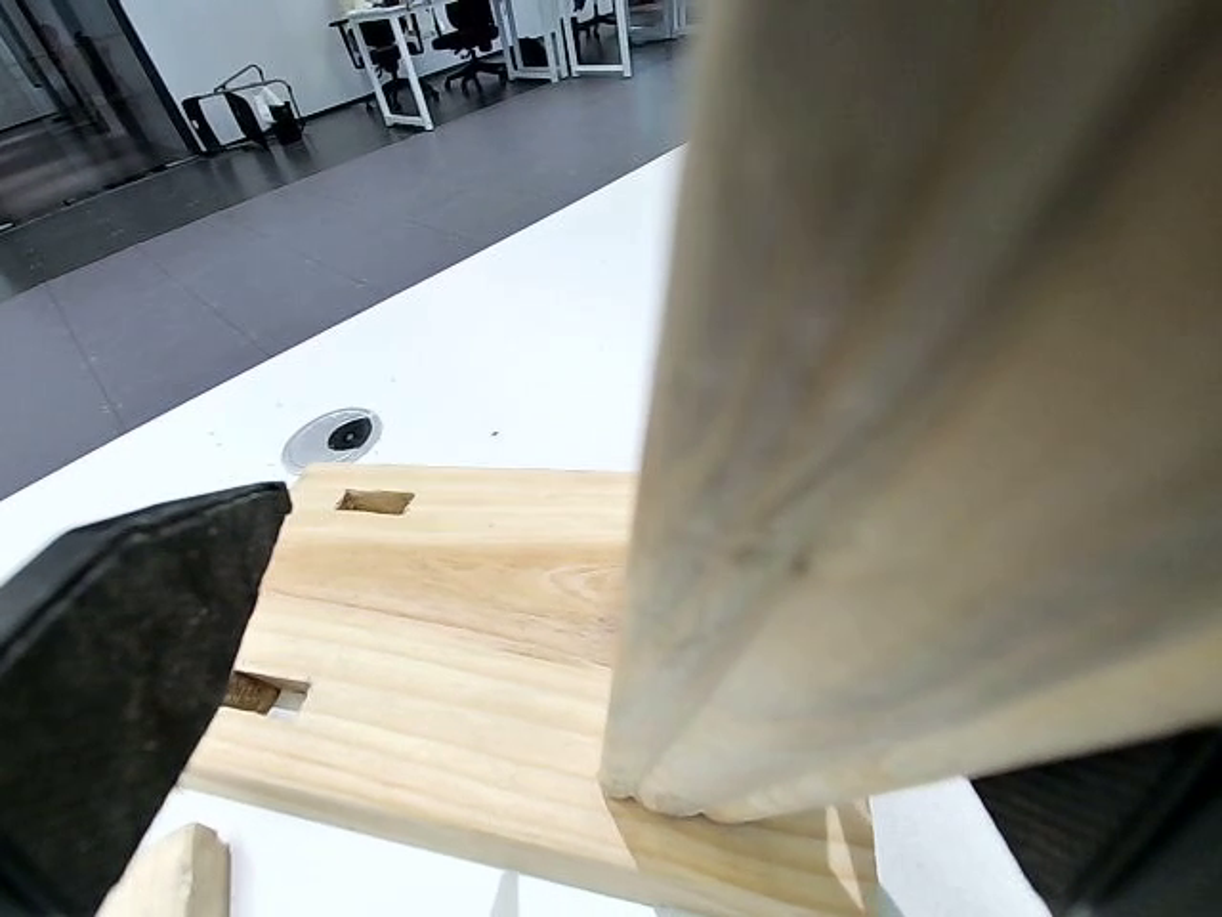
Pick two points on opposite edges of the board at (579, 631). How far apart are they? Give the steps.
Real size: about 14.8 cm
Endpoints: (520, 870), (619, 475)
Size in the image = sqrt((619 - 520)^2 + (870 - 475)^2) = 407 px
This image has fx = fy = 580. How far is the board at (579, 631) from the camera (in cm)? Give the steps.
Distance = focal length * real size / size in the image = 580 * 14.8 / 407 = 21.1 cm
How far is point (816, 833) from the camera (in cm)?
12.2
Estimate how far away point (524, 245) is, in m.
0.57
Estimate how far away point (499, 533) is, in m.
0.24
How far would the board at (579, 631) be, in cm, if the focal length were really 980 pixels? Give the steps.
Distance = focal length * real size / size in the image = 980 * 14.8 / 407 = 35.6 cm
